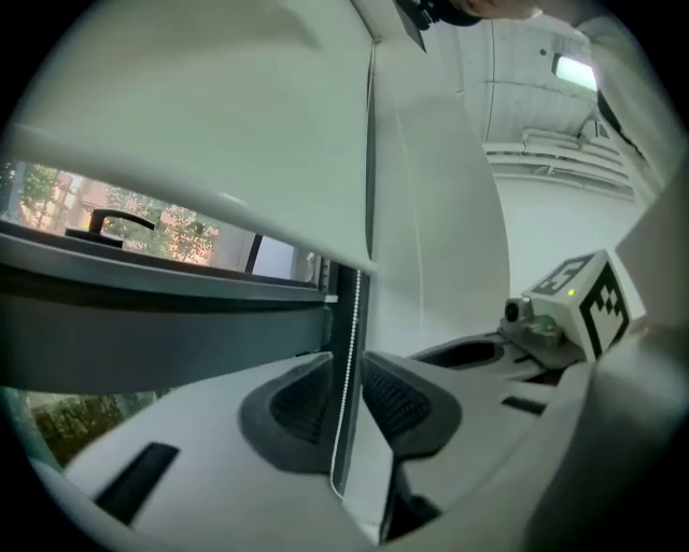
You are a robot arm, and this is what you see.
the surface at (x=405, y=258) depth (metres): 0.255
range the surface at (x=356, y=281) to the surface at (x=405, y=258) (metres): 0.088
depth reading for the surface at (x=373, y=252) (metres): 0.283
viewer distance to the surface at (x=401, y=303) (metres): 0.250
dist the surface at (x=480, y=283) to the surface at (x=474, y=239) (metres): 0.065
lens-to-surface at (x=356, y=281) distance (metres): 0.254
sensor-to-surface at (x=474, y=239) distance (metres): 0.204
